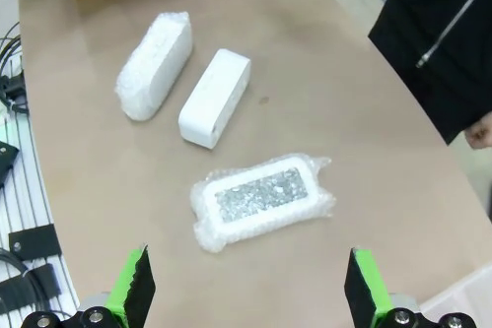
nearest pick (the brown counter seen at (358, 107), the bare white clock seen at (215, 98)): The bare white clock.
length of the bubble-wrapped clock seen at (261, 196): 0.15 metres.
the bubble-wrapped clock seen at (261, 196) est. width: 0.08 metres.
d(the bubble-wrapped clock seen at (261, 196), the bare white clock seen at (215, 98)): 0.14 metres.
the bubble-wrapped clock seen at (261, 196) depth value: 0.43 metres.
